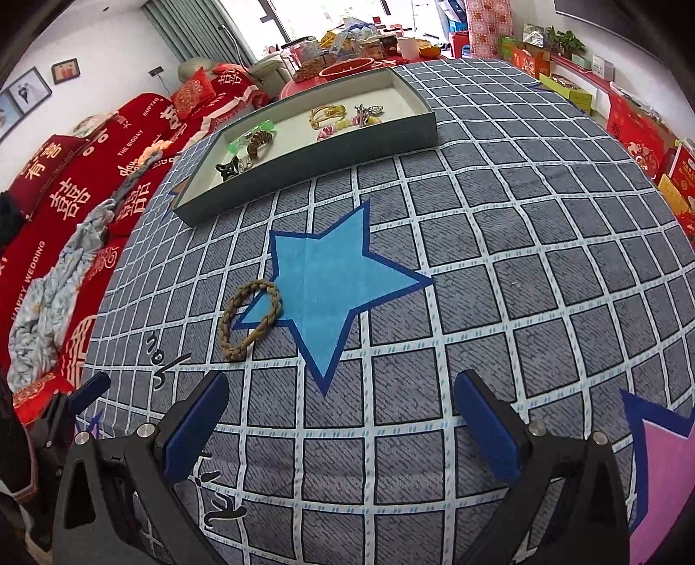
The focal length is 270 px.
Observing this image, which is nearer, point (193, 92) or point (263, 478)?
point (263, 478)

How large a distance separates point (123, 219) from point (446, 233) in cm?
118.4

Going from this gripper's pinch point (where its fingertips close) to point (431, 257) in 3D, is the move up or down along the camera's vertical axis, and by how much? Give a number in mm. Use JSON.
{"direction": "up", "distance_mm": 60}

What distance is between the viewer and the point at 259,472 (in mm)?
127

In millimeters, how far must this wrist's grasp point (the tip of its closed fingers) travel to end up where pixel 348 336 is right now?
26

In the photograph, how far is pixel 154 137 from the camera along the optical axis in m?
1.318

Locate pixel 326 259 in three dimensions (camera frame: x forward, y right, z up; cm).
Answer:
(18.2, -0.9, 2.6)

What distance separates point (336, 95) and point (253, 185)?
22.2 centimetres

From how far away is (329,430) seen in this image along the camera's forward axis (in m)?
0.128

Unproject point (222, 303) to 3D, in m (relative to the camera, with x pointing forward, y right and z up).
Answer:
(0.199, -0.094, -0.005)

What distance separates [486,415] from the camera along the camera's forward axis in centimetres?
7.7

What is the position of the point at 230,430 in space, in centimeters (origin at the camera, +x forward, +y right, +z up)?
(14.5, -7.0, -8.5)

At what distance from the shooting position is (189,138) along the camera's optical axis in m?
1.086

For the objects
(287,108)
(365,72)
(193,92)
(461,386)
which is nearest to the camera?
(461,386)

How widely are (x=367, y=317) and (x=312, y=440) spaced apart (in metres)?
0.075

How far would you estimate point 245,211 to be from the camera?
24.9 centimetres

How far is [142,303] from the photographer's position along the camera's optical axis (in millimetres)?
252

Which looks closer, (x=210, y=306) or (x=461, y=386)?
(x=461, y=386)

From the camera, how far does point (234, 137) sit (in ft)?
1.192

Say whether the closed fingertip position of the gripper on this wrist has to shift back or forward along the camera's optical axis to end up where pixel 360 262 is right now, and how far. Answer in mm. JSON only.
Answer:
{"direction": "forward", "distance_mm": 42}

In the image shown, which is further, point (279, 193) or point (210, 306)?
point (279, 193)

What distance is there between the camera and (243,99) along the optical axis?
60.67 inches

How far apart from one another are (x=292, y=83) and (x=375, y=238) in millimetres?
1231

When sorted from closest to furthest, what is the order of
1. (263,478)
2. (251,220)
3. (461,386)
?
(461,386) < (263,478) < (251,220)

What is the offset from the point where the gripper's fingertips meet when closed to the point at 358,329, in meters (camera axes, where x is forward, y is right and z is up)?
(0.021, 0.009, 0.018)

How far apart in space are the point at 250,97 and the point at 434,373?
2.343m

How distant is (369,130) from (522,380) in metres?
0.211
